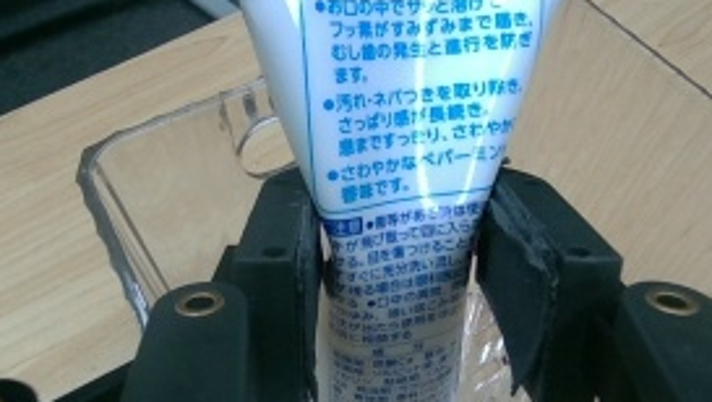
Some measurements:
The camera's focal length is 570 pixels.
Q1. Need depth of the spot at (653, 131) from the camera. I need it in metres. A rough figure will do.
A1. About 0.13 metres.

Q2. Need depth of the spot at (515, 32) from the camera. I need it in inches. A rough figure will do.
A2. It's about 3 inches away.

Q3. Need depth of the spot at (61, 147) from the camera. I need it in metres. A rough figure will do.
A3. Roughly 0.26 metres from the viewpoint.

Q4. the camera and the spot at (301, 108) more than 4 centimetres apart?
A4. yes

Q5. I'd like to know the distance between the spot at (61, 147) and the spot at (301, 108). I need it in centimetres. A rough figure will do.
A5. Looks like 22 centimetres.

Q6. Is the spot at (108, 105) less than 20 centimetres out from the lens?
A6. no

